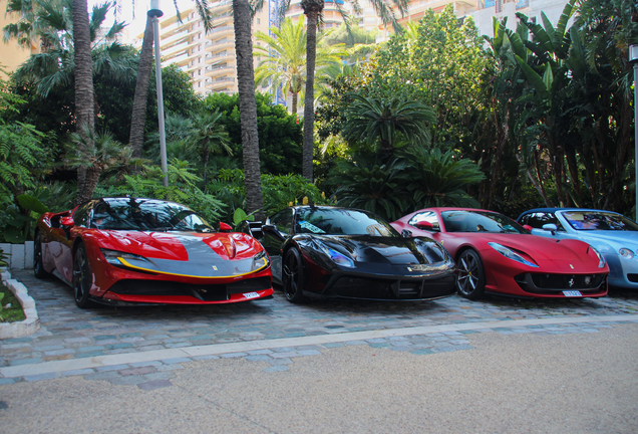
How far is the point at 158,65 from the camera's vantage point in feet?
38.5

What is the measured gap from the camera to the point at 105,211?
6246mm

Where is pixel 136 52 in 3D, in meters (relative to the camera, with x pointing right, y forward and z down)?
(-7.99, 22.66, -7.20)

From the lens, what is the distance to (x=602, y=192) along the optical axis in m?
16.2

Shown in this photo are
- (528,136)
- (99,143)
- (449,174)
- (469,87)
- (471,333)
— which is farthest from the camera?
(469,87)

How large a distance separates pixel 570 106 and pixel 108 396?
15829 mm

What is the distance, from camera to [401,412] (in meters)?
2.92

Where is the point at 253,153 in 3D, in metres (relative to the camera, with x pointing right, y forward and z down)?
(-1.49, 11.73, -1.45)

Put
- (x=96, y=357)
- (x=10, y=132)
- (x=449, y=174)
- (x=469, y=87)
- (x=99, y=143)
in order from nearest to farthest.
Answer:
(x=96, y=357) < (x=10, y=132) < (x=99, y=143) < (x=449, y=174) < (x=469, y=87)

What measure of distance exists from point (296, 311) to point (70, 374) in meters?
2.92

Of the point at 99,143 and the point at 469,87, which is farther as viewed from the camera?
the point at 469,87

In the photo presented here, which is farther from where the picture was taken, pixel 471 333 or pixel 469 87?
pixel 469 87

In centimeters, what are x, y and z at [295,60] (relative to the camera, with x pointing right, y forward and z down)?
(-167, 3659, -1106)

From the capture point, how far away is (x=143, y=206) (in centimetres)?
657

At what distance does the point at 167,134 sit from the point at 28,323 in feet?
54.7

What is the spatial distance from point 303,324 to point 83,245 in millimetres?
2464

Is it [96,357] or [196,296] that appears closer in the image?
[96,357]

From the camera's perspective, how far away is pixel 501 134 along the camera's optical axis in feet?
68.4

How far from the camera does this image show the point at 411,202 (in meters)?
14.1

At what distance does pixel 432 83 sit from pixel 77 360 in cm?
1979

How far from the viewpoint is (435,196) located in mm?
13938

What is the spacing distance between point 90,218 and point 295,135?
74.9ft

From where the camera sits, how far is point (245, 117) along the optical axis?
11672 mm
